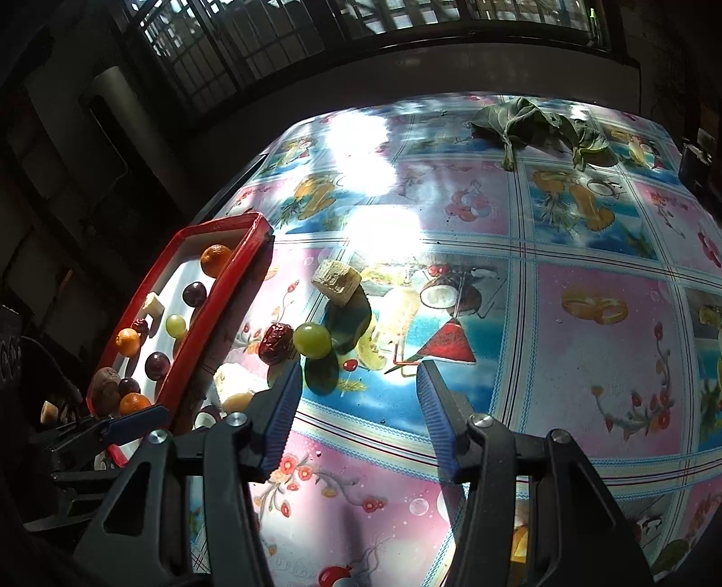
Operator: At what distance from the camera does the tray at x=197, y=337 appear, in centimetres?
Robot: 20.4
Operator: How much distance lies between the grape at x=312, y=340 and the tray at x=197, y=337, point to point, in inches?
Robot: 4.4
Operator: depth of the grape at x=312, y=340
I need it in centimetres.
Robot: 16.9
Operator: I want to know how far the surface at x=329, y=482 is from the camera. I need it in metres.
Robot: 0.128
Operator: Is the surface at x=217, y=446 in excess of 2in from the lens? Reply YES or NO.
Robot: YES
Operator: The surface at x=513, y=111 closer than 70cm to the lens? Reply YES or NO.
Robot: YES
